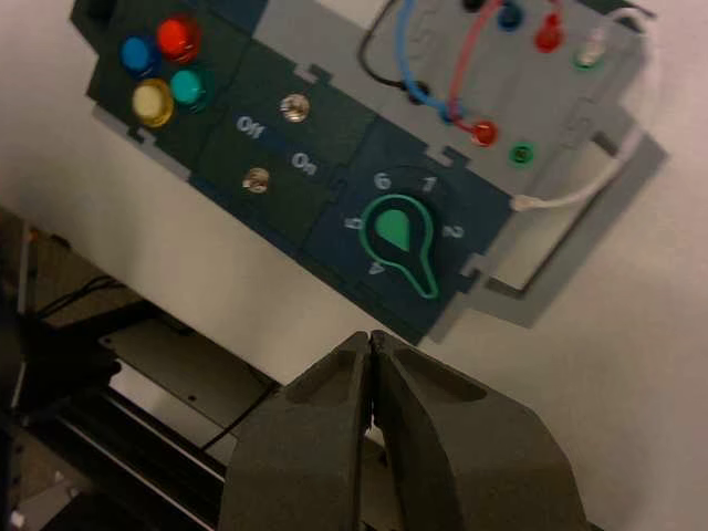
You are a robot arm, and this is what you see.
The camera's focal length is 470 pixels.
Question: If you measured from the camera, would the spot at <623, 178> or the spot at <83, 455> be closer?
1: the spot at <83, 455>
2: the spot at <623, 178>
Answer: 2: the spot at <623, 178>

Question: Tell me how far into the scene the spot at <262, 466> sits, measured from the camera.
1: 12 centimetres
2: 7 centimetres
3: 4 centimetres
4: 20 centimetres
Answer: 2: 7 centimetres

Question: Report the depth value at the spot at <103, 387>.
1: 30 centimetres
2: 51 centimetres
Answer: 2: 51 centimetres

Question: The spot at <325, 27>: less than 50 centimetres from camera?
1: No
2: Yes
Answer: 2: Yes

